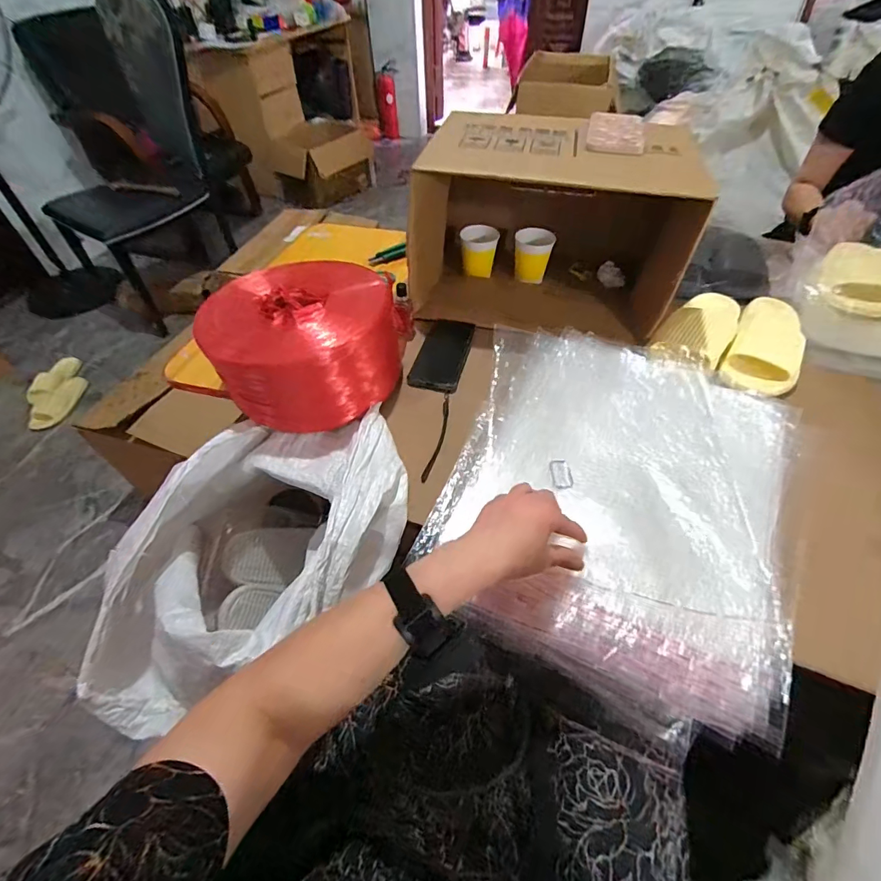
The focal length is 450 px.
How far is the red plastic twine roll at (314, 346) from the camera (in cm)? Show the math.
Edge pixels: (192, 334), (407, 334)
Physical size ≈ 31.5 cm
Apparent size = 407 - 192 = 215 px
Depth = focal length · physical size / apparent size = 450 · 31.5 / 215 = 65.9 cm
